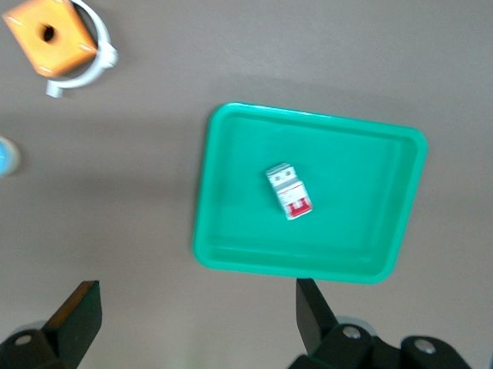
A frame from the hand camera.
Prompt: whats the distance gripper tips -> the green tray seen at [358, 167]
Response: 0.43 meters

